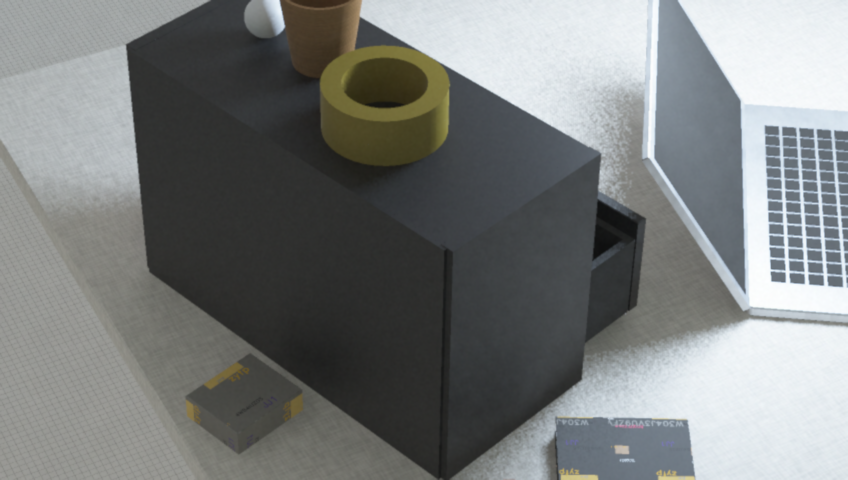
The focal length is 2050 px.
What is the distance between the camera and the laptop @ 747,176? In feet, please.
roughly 7.2 feet
How far does the box @ 244,403 lie from the point of view of this shot? In feet, please.
roughly 6.2 feet
Give the depth of the ball @ 264,18 relative to the camera. In feet, please.
roughly 6.2 feet
